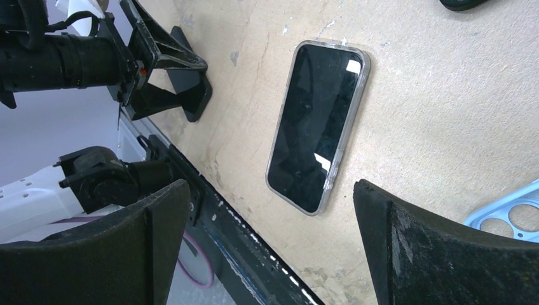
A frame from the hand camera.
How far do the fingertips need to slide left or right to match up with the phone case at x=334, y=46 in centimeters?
5.0 cm to the right

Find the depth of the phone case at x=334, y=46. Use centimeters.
approx. 22.4 cm

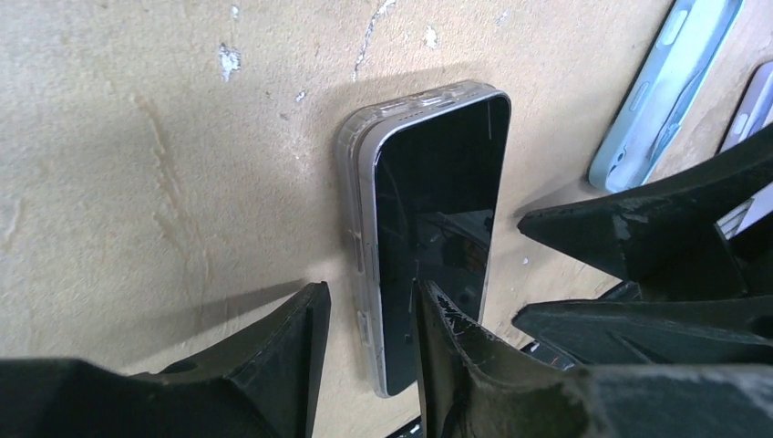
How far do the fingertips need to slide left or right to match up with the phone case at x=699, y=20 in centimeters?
20.7 cm to the right

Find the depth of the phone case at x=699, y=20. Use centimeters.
approx. 25.1 cm

